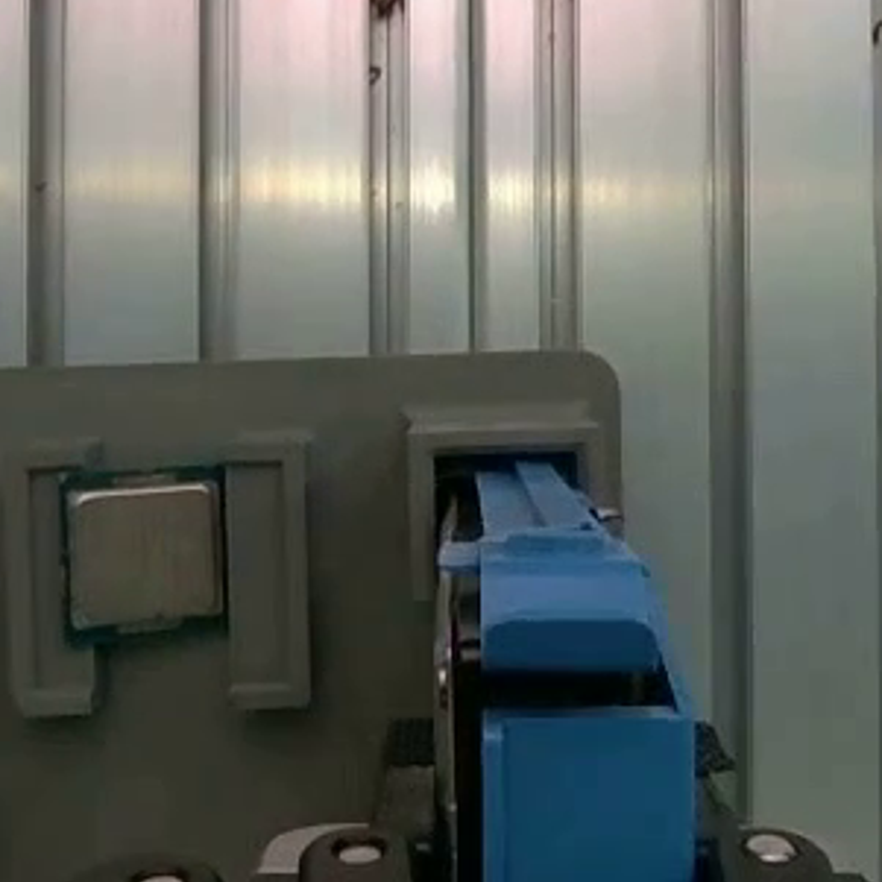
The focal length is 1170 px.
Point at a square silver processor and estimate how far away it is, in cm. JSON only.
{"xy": [145, 537], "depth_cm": 25.4}
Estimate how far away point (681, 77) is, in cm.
27.7
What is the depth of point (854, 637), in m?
0.274
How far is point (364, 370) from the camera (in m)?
0.265
